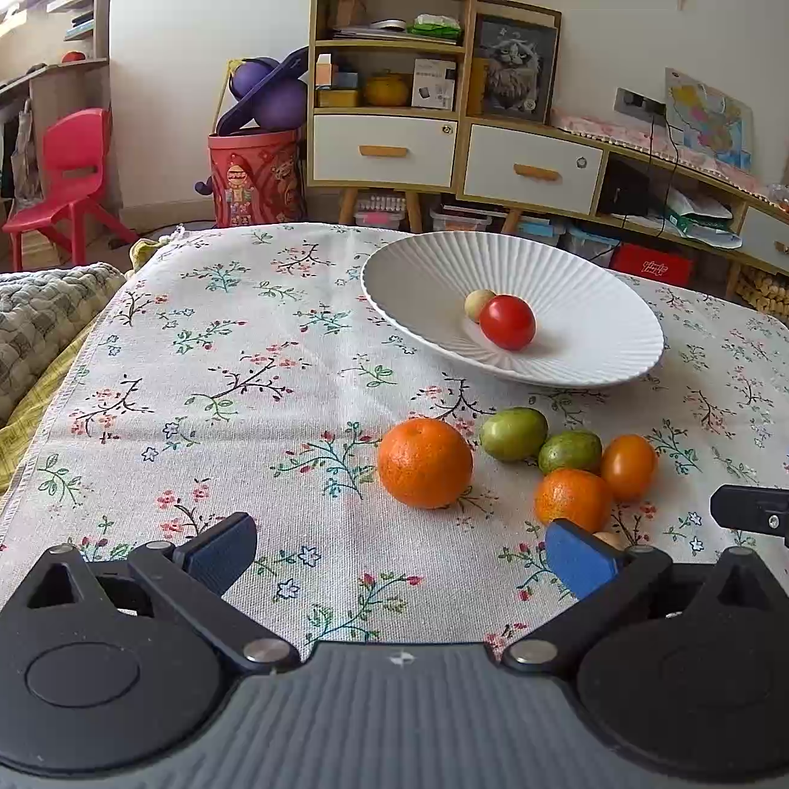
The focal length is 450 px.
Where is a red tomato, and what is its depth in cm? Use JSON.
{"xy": [507, 321], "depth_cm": 27.9}
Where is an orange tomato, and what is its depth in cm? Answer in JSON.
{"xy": [629, 461], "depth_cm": 20.4}
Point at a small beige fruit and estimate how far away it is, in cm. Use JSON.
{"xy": [477, 300], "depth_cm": 30.4}
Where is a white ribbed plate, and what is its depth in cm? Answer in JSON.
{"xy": [598, 335], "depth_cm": 29.4}
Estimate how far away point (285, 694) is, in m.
0.051
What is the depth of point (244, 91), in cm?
89.2
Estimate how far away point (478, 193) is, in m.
1.064
